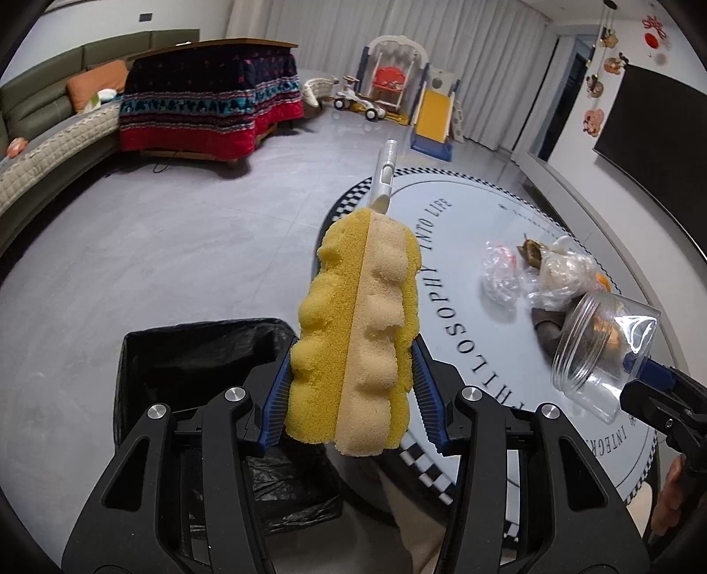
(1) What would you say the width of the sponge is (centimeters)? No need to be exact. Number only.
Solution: 5
